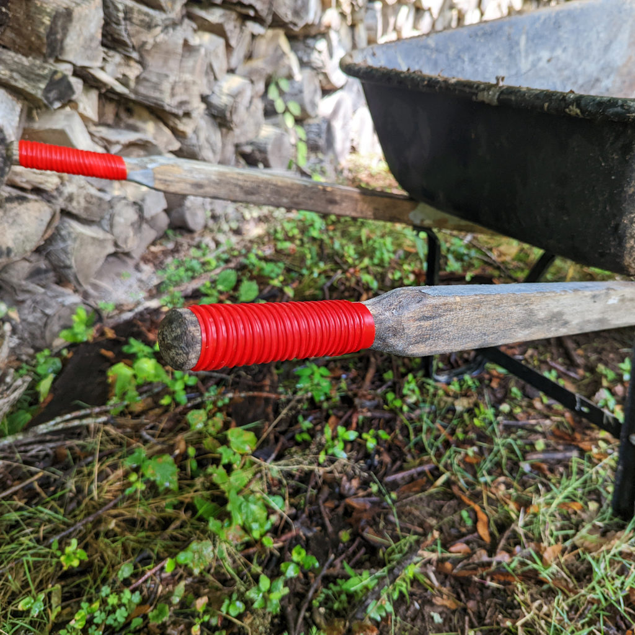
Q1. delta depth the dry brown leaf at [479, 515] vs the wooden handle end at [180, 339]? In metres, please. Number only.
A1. 0.242

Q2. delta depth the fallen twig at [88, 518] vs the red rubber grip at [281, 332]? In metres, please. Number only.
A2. 0.170

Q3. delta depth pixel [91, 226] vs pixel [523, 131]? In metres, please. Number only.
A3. 0.300

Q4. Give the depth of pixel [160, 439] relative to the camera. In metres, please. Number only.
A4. 0.664

